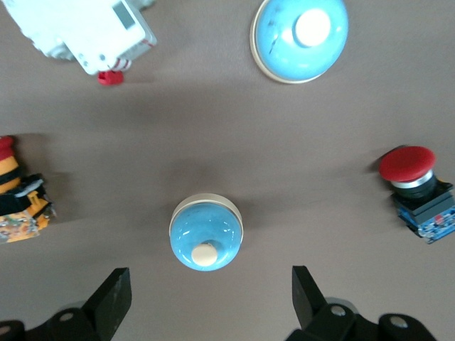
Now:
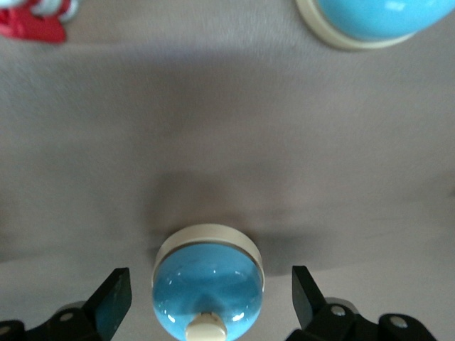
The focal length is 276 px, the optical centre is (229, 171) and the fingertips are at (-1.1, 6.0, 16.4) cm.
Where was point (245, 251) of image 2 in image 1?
[229, 208]
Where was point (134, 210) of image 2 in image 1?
[157, 184]
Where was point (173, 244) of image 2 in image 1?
[183, 205]
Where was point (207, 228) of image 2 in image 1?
[205, 195]
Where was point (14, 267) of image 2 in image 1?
[77, 224]
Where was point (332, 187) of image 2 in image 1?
[284, 167]
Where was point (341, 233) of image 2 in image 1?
[293, 199]
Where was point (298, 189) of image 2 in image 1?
[262, 169]
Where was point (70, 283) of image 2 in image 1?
[113, 237]
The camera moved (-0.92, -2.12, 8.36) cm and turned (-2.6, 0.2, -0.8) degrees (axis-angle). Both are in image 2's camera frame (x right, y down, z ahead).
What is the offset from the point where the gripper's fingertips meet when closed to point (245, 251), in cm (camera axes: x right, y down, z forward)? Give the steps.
Match in image 1: (229, 208)
Lens distortion: small
Corrected for the turn = (229, 208) rotated by (2.6, -0.2, 0.8) degrees = (228, 195)
Disparity in y = 195 - 251 = -56 px
Pixels from centre = 195 - 171 = 24 px
Depth = (focal length · move down - pixels from centre · move ahead) / disparity = (276 · (-2.12) - 24 · 8.36) / (-56) = (-585.12 - 200.64) / (-56) = -785.76 / (-56) = 14.0 cm
Right of the camera = (x - centre x) · depth / focal length = (245 - 229) · 14.0 / 276 = 0.8 cm
Down from the camera = (y - centre y) · depth / focal length = (251 - 171) · 14.0 / 276 = 4.1 cm
Offset = (right, down, depth) - fingertips = (0.8, 4.1, 14.0) - (-1.1, 6.0, 16.4) = (1.9, -1.9, -2.4) cm
Is that point where the fingertips would close? no
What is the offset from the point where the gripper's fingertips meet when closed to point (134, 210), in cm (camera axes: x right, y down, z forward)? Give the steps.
Match in image 1: (157, 184)
Lens distortion: small
Corrected for the turn = (157, 184) rotated by (2.6, -0.2, 0.8) degrees = (156, 170)
Disparity in y = 170 - 210 = -40 px
Pixels from centre = 170 - 171 = -1 px
Depth = (focal length · move down - pixels from centre · move ahead) / disparity = (276 · (-2.12) - (-1) · 8.36) / (-40) = (-585.12 - (-8.36)) / (-40) = -576.76 / (-40) = 14.4 cm
Right of the camera = (x - centre x) · depth / focal length = (134 - 229) · 14.4 / 276 = -5.0 cm
Down from the camera = (y - centre y) · depth / focal length = (210 - 171) · 14.4 / 276 = 2.0 cm
Offset = (right, down, depth) - fingertips = (-5.0, 2.0, 14.4) - (-1.1, 6.0, 16.4) = (-3.9, -4.0, -2.0) cm
Is that point where the fingertips would close? no
